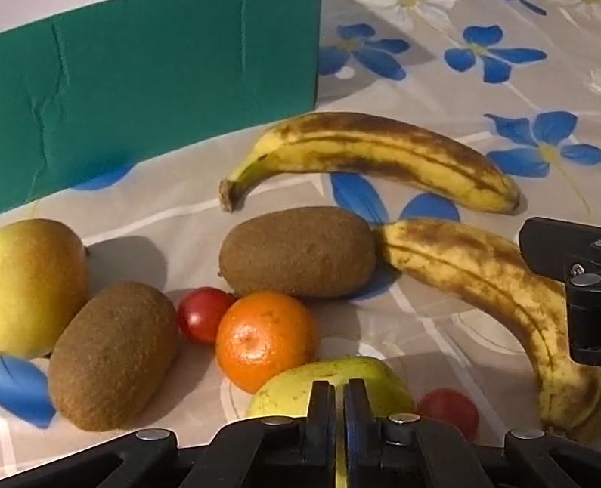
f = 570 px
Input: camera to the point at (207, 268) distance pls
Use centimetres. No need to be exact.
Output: Around 28 cm.
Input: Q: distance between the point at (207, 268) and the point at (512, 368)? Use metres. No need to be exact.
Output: Around 0.16 m.
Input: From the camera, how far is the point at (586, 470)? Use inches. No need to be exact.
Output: Around 3 in.
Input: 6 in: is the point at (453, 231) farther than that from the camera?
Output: Yes.
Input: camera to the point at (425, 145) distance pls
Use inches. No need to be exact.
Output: Around 12 in.
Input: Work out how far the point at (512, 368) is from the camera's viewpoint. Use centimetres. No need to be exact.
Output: Around 24 cm.
